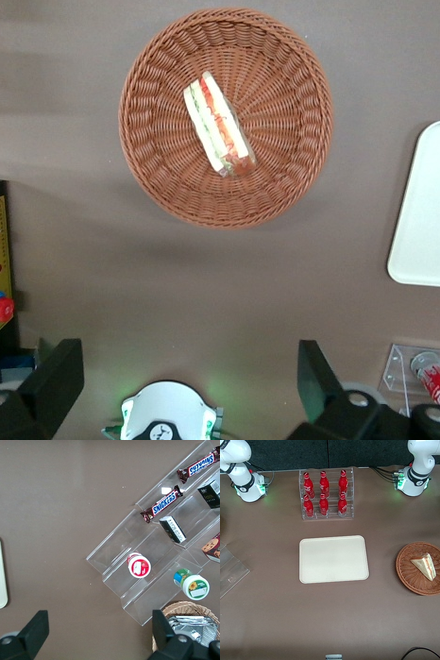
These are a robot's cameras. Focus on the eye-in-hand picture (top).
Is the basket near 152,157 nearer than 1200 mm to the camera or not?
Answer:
Yes.
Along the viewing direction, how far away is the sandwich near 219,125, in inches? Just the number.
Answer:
18.3
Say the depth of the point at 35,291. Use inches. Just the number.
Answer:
26.1
